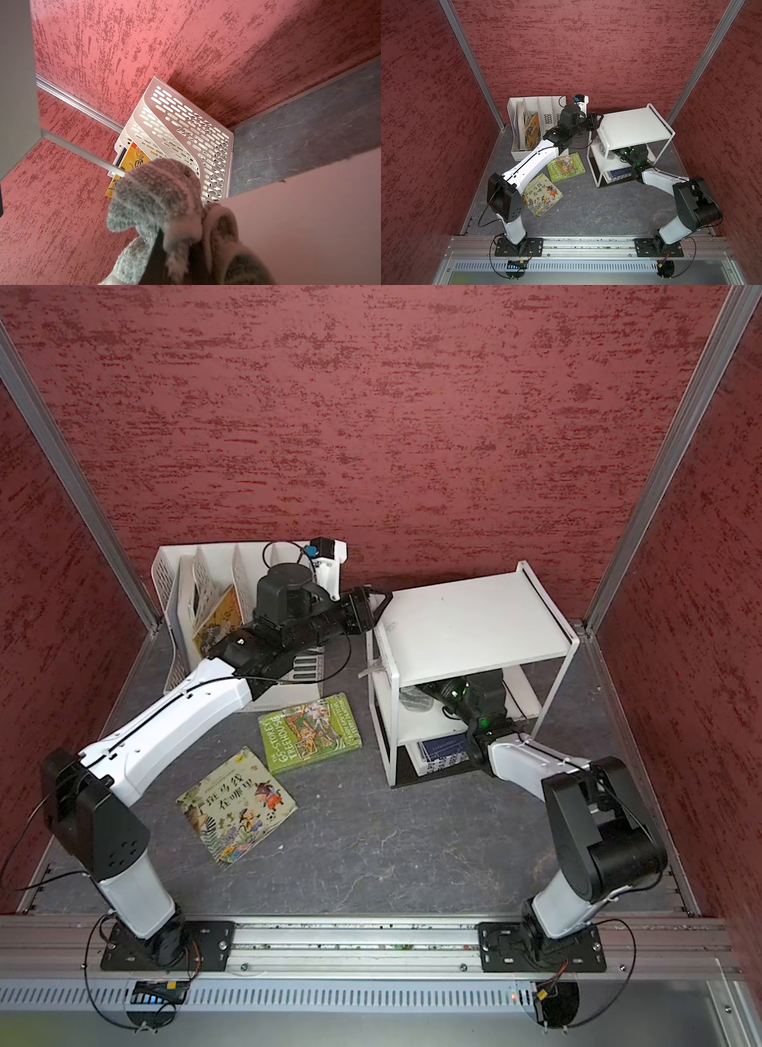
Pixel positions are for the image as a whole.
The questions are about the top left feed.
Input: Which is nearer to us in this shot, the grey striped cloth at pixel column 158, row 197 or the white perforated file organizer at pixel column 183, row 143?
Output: The grey striped cloth, by the look of it.
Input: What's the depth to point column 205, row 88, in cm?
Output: I'd estimate 45.3 cm.
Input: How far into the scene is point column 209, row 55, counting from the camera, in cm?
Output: Estimated at 37.2 cm.
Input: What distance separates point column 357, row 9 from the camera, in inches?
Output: Close to 10.4 in.
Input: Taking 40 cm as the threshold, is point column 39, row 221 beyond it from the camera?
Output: yes
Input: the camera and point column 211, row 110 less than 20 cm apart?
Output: no
